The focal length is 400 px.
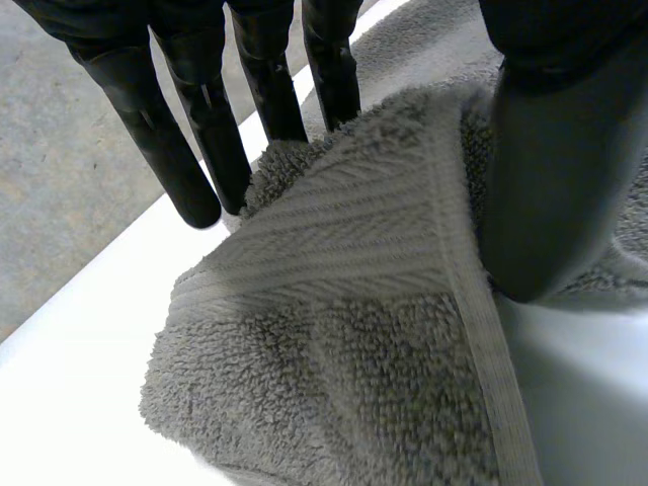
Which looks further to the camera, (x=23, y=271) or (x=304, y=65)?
(x=304, y=65)

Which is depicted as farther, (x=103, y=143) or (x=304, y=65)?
(x=304, y=65)

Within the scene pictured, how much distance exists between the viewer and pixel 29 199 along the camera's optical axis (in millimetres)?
583

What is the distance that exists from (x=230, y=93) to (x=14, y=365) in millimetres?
502

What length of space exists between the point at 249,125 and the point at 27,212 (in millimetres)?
357

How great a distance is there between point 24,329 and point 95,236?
166mm

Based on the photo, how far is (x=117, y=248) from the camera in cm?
56.7

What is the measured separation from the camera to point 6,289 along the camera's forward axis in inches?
23.44

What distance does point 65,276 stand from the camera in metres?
0.628

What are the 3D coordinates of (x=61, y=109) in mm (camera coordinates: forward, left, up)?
(576, 386, 200)

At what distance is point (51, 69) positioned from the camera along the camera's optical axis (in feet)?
1.835

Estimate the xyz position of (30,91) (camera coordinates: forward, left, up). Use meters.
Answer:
(0.555, 0.414, 0.218)

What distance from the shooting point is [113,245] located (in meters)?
0.597

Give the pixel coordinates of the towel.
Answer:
(343, 335)

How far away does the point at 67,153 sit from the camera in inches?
23.29

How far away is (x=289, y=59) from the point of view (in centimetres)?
71.9

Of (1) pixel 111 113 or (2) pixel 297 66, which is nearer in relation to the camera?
(1) pixel 111 113

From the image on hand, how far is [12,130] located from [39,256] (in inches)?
7.36
